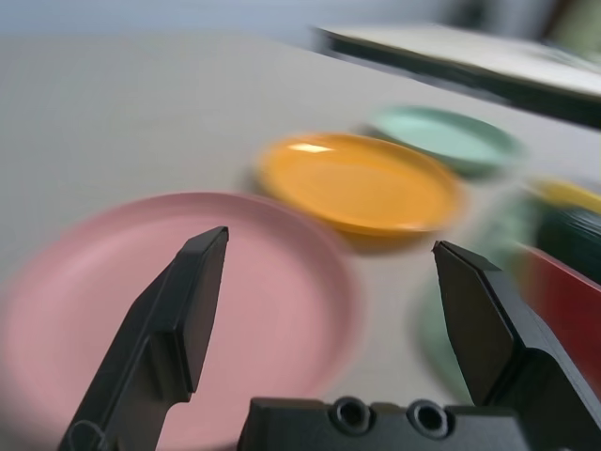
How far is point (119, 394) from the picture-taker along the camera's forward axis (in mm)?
65

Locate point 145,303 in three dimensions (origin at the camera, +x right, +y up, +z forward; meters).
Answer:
(-0.035, -0.017, 0.084)

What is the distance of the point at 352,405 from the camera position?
0.197 feet

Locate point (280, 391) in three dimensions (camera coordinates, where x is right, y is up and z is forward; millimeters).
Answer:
(-11, -88, 199)

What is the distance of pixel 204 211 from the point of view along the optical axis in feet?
1.007

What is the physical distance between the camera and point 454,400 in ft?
0.672

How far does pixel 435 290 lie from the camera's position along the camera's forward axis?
274 mm

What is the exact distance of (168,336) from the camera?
0.257 ft

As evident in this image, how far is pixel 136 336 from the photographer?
0.076m

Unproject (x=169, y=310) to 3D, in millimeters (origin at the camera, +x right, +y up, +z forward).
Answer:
(-29, -18, 82)

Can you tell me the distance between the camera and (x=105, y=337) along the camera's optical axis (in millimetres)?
215

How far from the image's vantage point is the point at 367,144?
16.89 inches
